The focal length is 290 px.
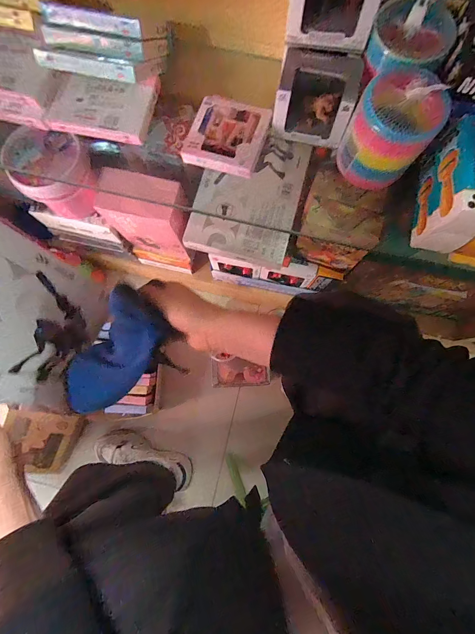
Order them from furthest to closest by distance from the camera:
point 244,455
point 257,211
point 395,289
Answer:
point 244,455, point 395,289, point 257,211

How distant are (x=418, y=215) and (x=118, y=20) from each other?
47.2 centimetres

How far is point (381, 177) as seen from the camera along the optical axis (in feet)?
1.267

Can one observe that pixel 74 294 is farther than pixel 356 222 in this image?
No

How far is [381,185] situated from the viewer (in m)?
0.401

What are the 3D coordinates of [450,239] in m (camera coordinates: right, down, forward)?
(0.268, -0.098, 0.371)

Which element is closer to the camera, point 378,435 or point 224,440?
point 378,435

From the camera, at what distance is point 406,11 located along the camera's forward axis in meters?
0.342

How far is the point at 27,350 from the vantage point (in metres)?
0.366

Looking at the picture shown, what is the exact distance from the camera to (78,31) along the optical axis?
39.4 cm

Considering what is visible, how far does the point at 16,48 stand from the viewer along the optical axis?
44.0cm

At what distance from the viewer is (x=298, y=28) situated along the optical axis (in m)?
0.356

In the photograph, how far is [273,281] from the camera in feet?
2.286

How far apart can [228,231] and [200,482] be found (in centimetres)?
64.8

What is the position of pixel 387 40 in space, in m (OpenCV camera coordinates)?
(0.183, -0.338, 0.360)

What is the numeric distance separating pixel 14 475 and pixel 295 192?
1.888ft

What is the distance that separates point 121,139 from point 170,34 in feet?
0.643

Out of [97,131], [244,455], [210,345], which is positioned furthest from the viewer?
[244,455]

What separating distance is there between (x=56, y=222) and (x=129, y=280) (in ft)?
0.906

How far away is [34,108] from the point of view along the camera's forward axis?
1.396 feet

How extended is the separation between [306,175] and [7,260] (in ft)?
1.576

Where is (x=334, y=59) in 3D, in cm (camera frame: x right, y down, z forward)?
(12.0, -31.9, 36.6)

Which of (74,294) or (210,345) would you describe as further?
(74,294)
